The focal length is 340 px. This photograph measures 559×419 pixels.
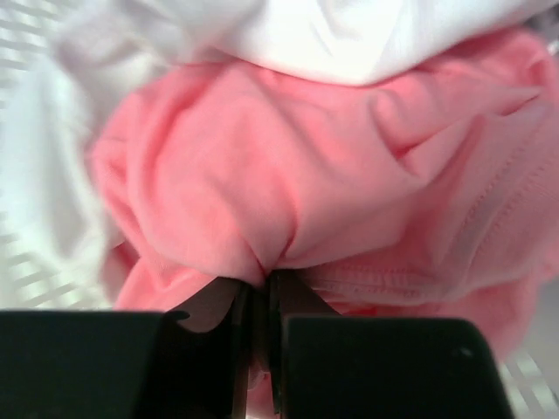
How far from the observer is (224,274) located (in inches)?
4.03

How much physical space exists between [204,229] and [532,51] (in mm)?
137

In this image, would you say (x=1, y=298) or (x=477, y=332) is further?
(x=1, y=298)

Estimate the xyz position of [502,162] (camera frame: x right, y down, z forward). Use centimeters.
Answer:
(8.1, -1.9, 12.2)

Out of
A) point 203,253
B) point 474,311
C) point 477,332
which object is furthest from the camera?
point 474,311

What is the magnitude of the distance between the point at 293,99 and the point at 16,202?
0.404 ft

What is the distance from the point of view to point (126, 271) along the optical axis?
0.141 meters

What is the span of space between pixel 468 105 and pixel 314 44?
0.195ft

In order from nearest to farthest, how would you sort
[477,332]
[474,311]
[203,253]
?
[477,332] < [203,253] < [474,311]

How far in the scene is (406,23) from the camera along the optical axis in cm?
10.9

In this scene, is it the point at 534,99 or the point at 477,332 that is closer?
the point at 477,332

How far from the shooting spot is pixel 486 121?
121 millimetres

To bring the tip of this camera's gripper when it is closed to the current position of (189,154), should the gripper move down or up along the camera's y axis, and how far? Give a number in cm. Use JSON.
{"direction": "up", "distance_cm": 3.8}

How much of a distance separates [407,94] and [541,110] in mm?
54

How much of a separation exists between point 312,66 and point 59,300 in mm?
147

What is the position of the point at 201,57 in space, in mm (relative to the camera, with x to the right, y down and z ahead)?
(-30, -61, 131)

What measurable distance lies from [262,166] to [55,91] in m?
0.102

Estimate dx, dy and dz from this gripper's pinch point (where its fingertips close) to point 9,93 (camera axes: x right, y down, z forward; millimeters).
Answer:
(-113, -70, 0)

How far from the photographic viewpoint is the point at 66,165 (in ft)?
0.464

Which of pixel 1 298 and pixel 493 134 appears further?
pixel 1 298

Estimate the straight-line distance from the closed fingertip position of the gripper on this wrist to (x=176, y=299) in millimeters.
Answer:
47

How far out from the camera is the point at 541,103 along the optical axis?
0.128 meters

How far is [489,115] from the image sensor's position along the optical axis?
122 mm

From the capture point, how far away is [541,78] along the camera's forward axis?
0.422ft

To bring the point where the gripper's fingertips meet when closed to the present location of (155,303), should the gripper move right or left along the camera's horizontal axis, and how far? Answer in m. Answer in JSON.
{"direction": "left", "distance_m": 0.039}

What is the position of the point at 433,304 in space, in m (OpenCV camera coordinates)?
(0.055, 0.032, 0.122)

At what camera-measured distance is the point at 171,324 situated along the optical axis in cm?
3.9
